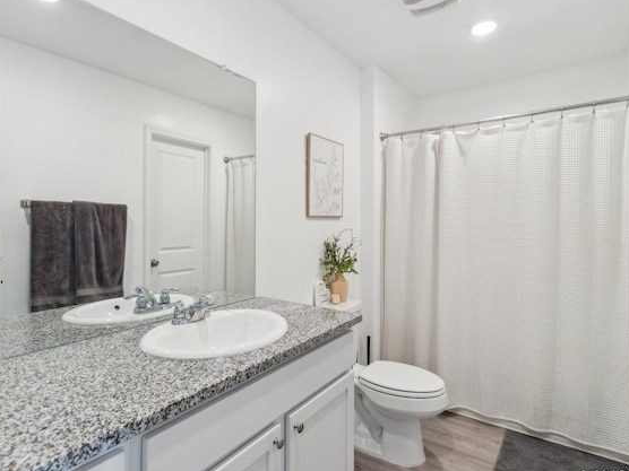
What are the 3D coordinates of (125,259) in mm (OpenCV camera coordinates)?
(-677, 85, 1260)

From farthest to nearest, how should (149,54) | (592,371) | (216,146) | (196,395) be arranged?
(592,371), (216,146), (149,54), (196,395)

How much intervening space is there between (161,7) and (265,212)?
945 millimetres

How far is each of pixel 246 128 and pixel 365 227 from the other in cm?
121

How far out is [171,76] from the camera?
1385 mm

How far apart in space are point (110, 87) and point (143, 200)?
0.39 metres

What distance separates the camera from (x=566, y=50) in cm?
229

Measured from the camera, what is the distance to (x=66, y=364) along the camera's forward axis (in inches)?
35.7

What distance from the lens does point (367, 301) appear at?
2535 millimetres

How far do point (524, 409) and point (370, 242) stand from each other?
1376 mm

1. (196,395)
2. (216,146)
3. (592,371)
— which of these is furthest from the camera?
(592,371)

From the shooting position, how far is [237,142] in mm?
1637

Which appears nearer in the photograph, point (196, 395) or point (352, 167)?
point (196, 395)

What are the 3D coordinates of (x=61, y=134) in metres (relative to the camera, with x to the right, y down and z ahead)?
(-0.77, -0.31, 1.08)

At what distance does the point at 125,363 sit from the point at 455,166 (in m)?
2.14

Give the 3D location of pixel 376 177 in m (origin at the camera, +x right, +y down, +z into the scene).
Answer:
(0.45, -0.42, 2.54)

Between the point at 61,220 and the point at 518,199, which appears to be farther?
the point at 518,199

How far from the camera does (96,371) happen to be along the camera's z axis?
0.87m

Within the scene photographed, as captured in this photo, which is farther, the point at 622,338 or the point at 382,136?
the point at 382,136

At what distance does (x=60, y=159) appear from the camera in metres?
1.08

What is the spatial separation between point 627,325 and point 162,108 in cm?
243

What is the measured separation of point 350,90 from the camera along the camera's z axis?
97.0 inches

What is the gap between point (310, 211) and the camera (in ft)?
6.84
